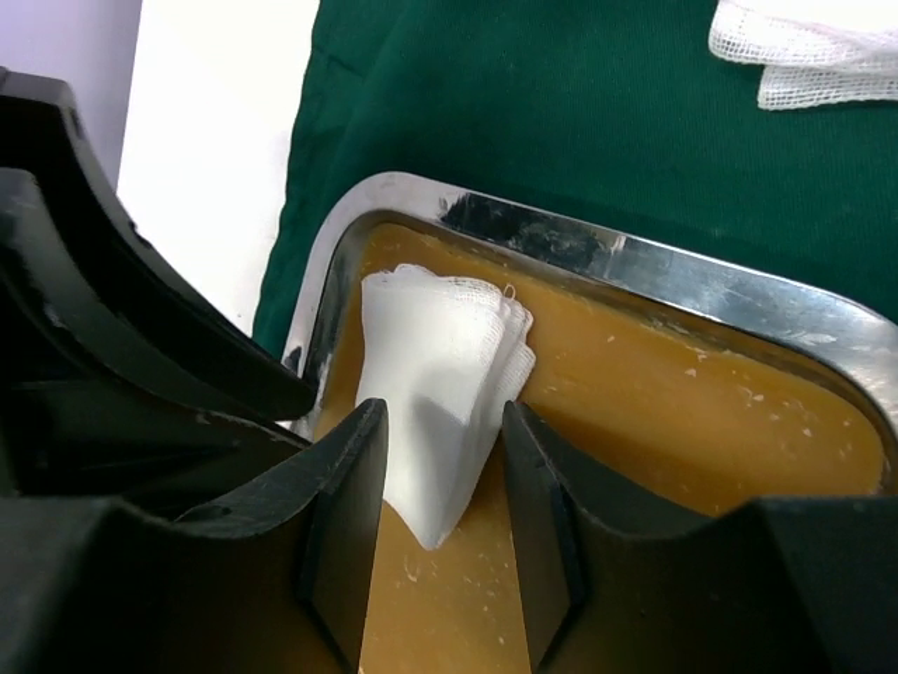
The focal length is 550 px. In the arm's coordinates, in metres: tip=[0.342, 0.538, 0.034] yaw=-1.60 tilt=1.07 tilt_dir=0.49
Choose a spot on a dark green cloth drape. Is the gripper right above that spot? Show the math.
Dark green cloth drape: pixel (594, 111)
Spot straight below the gripper: (439, 404)
Gap right in the picture: about 0.037 m
Gap up in the picture: about 0.076 m
Picture right, in the arm's axes = (cos(yaw), sin(yaw)) = (cos(-1.60), sin(-1.60)) = (-0.029, -1.000)
Picture up, in the arm's axes = (-sin(yaw), cos(yaw)) = (1.000, -0.029)
Move = gap right * picture right + gap up * picture up = 0.037 * (-0.029, -1.000) + 0.076 * (1.000, -0.029) = (0.075, -0.039) m
Goal = tip + move = (0.342, 0.538) + (0.075, -0.039) = (0.417, 0.499) m
Length of the move = sqrt(0.075^2 + (-0.039)^2) = 0.085 m
Lined up (within 0.02 m)? 0.085 >= 0.02, so no
